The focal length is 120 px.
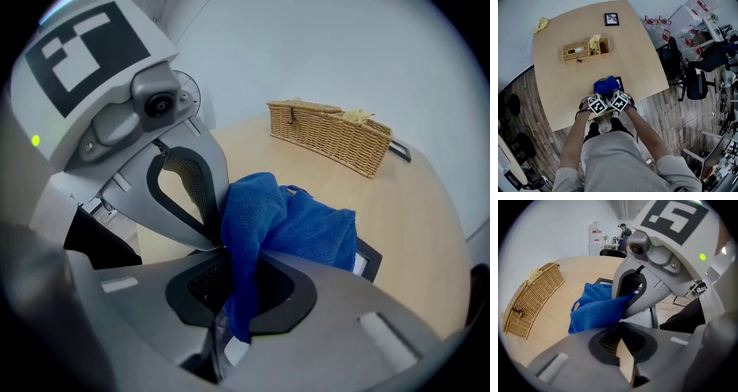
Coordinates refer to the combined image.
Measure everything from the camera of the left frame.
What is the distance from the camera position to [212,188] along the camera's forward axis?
0.311 feet

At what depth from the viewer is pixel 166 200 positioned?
0.236 ft

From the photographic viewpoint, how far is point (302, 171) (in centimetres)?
20.0

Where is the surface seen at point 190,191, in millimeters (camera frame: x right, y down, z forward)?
(-53, -1, 110)

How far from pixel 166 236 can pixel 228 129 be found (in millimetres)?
498

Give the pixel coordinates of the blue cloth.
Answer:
[298, 225]

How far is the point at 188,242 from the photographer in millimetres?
83

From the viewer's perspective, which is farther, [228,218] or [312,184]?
[312,184]

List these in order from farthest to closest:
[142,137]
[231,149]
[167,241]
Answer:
[231,149], [167,241], [142,137]

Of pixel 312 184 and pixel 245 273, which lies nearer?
pixel 245 273

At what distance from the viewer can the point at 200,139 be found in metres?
0.085

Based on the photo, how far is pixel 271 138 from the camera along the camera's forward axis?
329 millimetres

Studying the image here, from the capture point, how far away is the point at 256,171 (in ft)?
0.719

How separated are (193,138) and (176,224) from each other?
66 mm

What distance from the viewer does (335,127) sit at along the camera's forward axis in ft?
0.574

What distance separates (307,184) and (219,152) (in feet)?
0.488

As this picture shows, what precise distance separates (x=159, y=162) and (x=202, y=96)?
1.961m

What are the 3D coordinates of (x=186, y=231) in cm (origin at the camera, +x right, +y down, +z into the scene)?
(-4.4, 2.9, 8.1)
